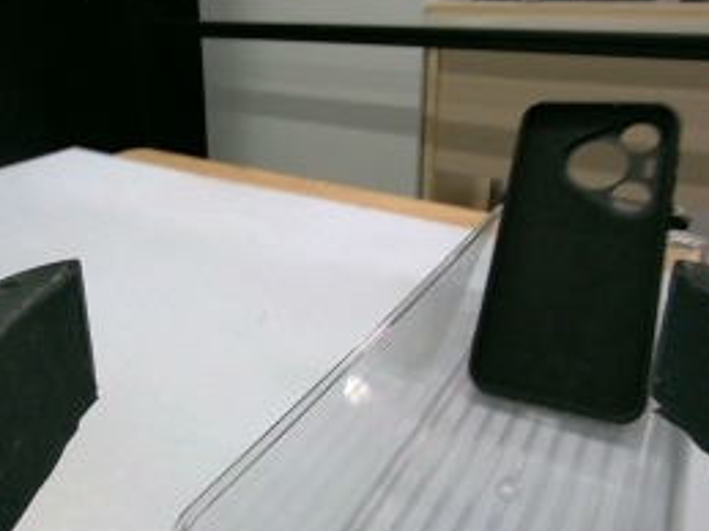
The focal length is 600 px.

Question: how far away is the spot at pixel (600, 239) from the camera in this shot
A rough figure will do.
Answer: Somewhere near 30cm.

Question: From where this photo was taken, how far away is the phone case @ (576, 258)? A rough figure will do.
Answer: Its depth is about 30cm.

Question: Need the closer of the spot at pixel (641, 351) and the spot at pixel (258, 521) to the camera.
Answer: Going with the spot at pixel (258, 521).

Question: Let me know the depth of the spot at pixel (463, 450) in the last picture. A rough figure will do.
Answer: About 26cm.

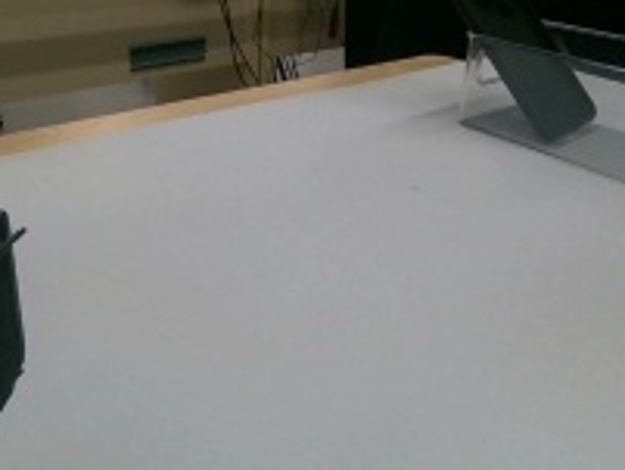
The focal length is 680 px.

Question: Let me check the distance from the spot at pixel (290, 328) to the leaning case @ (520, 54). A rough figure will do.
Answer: ~30cm

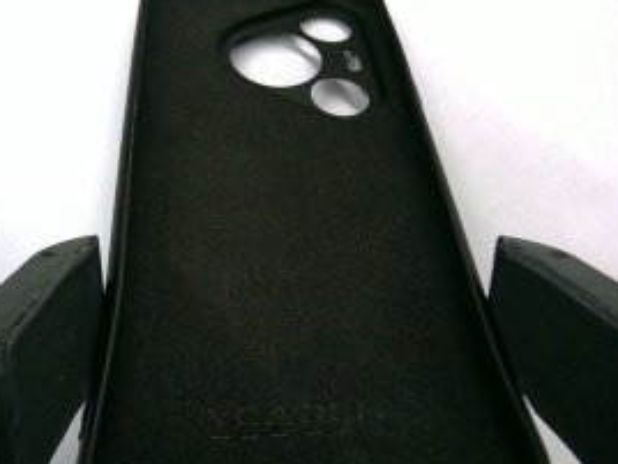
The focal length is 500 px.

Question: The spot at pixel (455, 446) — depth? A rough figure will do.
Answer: That's 9cm.

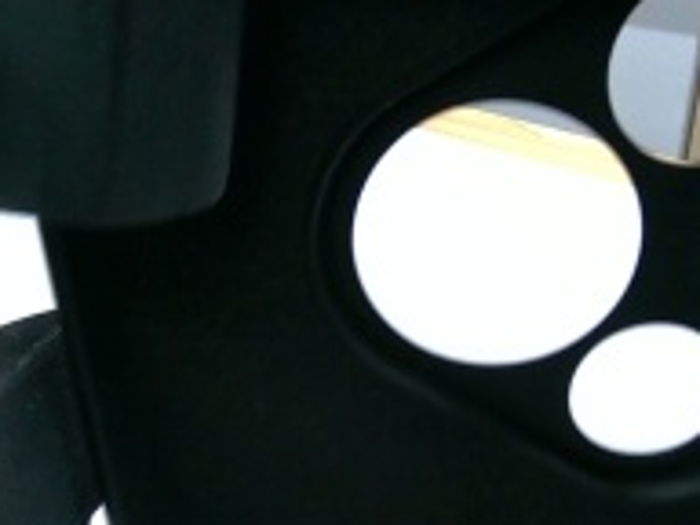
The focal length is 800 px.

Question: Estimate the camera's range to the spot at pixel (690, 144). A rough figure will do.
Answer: 147cm.

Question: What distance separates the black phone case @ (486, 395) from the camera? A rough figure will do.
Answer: Maybe 7cm.

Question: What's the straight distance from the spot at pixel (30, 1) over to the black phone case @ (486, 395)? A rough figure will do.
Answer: Looks like 5cm.

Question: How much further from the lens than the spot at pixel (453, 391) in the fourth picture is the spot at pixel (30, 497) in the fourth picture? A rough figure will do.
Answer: 2cm, approximately.

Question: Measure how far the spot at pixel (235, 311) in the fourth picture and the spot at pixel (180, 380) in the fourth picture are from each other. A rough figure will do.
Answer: Best guess: 1cm.

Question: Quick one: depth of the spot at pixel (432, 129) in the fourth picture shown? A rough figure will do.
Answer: Close to 52cm.

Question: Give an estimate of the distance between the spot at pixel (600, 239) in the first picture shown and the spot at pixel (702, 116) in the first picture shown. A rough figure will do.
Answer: 120cm

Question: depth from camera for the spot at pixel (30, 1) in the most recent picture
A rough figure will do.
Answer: Somewhere near 5cm.

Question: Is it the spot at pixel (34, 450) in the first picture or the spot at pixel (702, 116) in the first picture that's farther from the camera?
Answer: The spot at pixel (702, 116) in the first picture is farther.

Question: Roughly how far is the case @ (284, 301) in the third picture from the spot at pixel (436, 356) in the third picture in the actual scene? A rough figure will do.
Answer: ~3cm

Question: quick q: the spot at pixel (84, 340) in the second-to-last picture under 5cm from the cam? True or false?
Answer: False.

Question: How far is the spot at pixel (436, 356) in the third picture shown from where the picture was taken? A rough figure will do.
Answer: Approximately 10cm.

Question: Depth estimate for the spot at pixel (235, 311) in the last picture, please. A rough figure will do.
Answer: 7cm or so.

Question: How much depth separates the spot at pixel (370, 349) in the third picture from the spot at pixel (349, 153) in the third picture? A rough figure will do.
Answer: 4cm.

